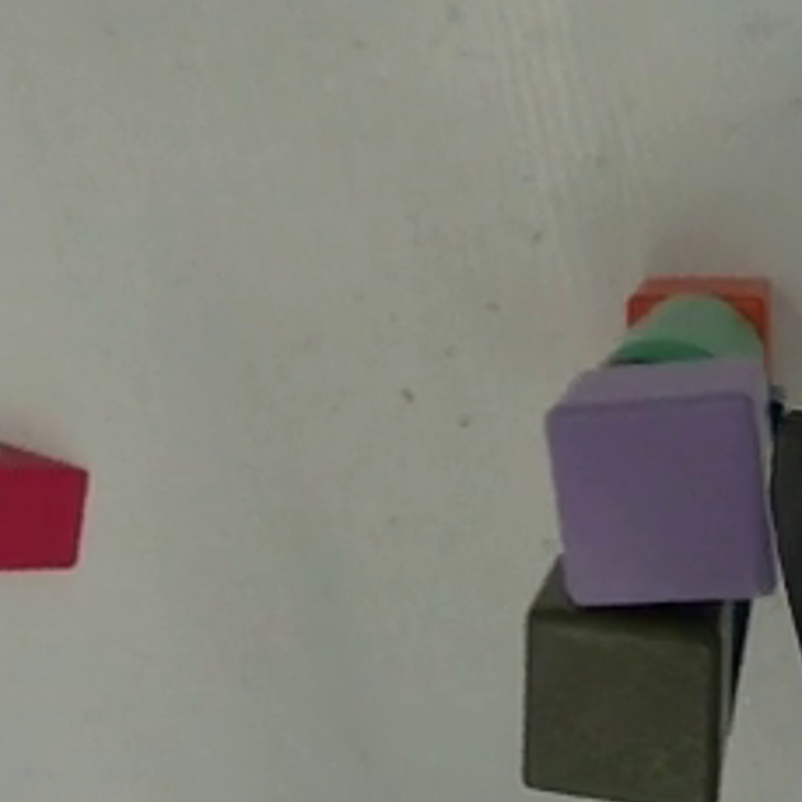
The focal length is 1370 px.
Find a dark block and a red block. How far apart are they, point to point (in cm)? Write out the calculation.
Dark block: pixel (628, 684), depth ≈ 19.6 cm
Red block: pixel (22, 502), depth ≈ 36.6 cm
Difference in the image plane ≈ 13.7 cm
Depth difference = 36.6 - 19.6 = 17.0 cm
Straight-line distance = sqrt(difference in the image plane^2 + depth difference^2) = sqrt(13.7^2 + 17.0^2) = 21.8 cm
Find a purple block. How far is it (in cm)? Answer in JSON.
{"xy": [660, 450], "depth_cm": 19.1}
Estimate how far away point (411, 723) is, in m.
0.354
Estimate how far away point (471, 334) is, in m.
0.336
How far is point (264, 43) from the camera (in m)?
0.342
